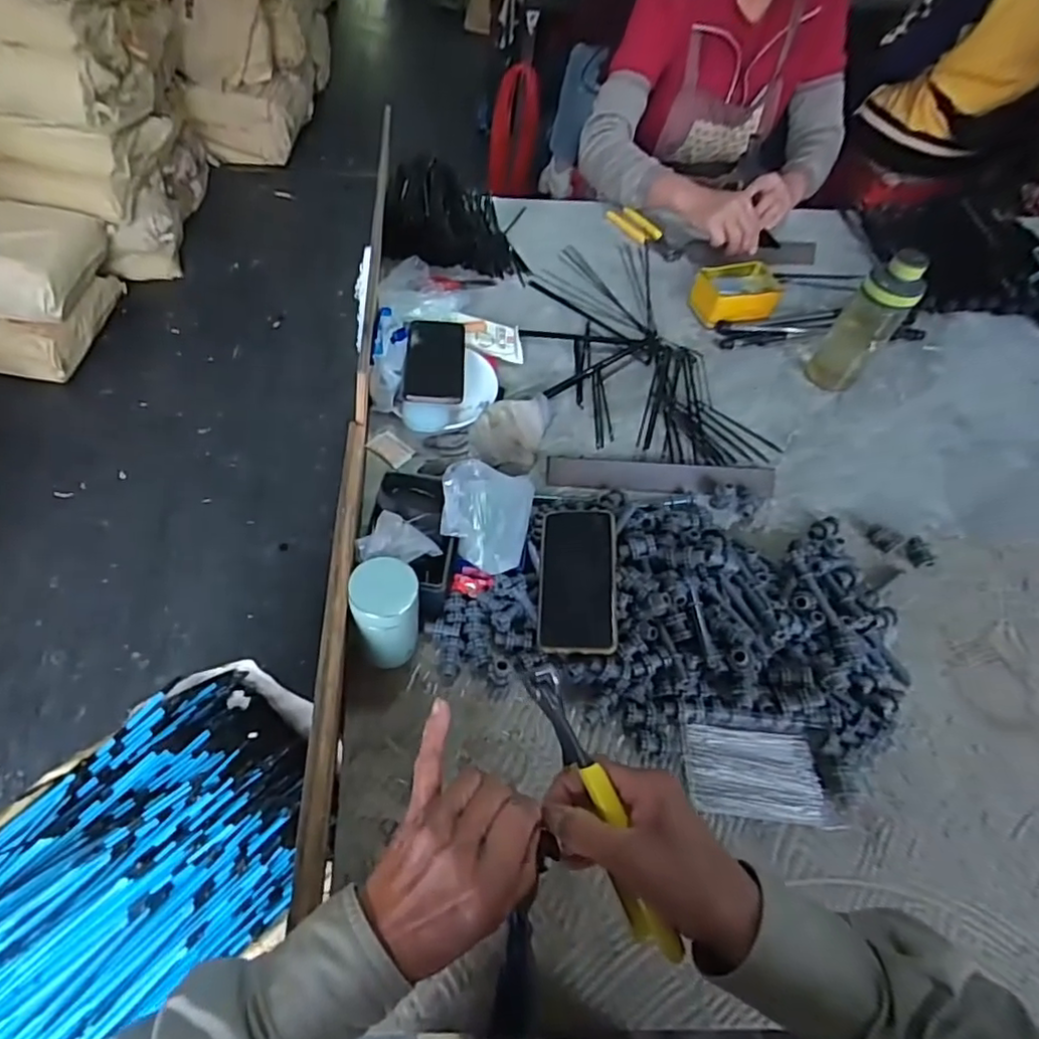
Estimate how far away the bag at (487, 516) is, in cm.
68.0
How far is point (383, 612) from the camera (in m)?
0.59
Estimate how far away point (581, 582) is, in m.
0.65
